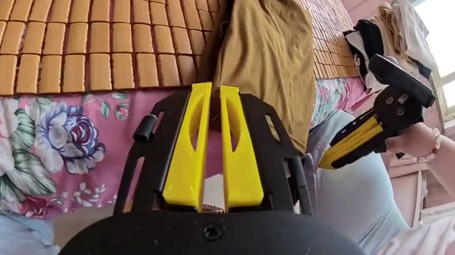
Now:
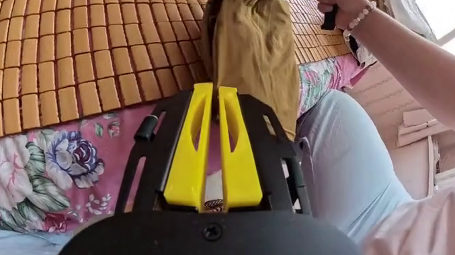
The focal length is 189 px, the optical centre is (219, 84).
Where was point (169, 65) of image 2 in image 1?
[192, 53]
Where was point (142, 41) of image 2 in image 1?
[167, 23]
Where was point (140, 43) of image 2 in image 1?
[164, 25]
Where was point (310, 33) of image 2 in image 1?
[326, 50]
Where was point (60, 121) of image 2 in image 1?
[61, 91]
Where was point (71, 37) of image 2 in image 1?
[90, 3]
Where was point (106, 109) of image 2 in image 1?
[117, 87]
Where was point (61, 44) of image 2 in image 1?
[78, 8]
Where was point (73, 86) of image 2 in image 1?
[83, 55]
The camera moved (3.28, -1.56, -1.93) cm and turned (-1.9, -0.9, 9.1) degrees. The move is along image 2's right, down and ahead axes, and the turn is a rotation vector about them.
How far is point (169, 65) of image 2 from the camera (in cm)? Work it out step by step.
Match in image 1: (192, 53)
Lens distortion: small
With the camera's turn undone = (192, 53) rotated by (1.9, 0.9, -9.1) degrees = (190, 51)
Shift in x = 190 - 169 = 21 px
Pixels from centre = 190 - 219 = -29 px
Depth = (focal length * move right - pixels from centre * move ahead) / shift = (189 * 3.28 - (-29) * (-1.93)) / 21 = (619.92 - 55.97) / 21 = 563.95 / 21 = 26.9 cm
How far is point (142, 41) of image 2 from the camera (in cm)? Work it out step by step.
Match in image 1: (167, 23)
Lens distortion: too large to triangulate
Depth by eye: about 25.7 cm
